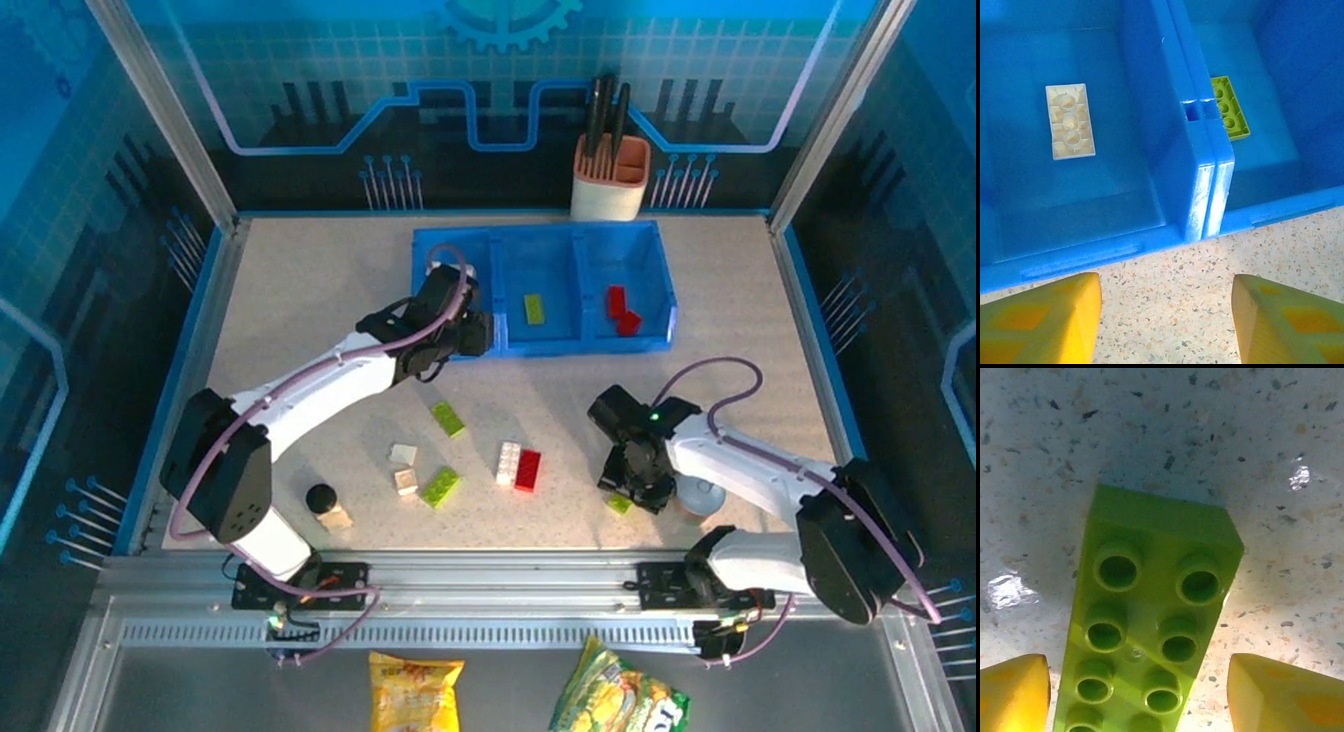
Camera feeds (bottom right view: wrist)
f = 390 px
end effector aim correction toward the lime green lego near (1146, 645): 2 millimeters to the right, 11 millimeters up
